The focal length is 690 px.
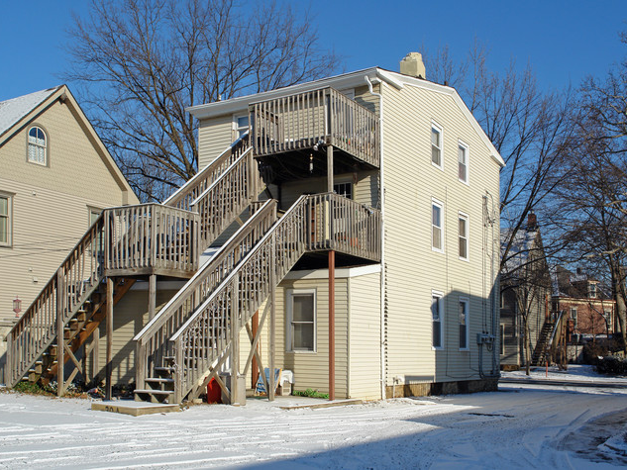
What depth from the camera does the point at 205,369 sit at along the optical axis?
13.3 meters

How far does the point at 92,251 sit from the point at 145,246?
167cm

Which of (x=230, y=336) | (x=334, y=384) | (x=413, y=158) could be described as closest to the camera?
(x=230, y=336)

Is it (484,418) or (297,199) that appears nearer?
(484,418)

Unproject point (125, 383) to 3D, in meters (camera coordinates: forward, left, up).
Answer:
(17.55, 4.76, -3.76)

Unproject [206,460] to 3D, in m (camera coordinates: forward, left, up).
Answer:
(8.02, 1.24, -2.61)

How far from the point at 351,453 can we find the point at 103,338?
1123 centimetres

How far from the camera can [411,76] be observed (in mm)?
21692

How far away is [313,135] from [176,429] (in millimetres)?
8991

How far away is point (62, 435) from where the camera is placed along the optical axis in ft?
31.1

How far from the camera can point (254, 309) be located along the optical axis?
47.9 ft

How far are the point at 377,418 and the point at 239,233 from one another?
16.4 feet

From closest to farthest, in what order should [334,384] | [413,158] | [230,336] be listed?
[230,336]
[334,384]
[413,158]

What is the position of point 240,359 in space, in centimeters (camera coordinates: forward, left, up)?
(1704, 180, -307)

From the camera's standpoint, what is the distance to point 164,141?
3390cm

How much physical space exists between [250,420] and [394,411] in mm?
4002

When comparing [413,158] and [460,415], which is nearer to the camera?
[460,415]

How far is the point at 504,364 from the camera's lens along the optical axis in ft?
146

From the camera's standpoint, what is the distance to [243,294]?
14.5m

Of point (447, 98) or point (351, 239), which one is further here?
point (447, 98)

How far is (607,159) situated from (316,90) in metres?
15.3

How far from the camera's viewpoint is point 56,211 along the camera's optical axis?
84.0 ft

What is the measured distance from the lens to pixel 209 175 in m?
17.8
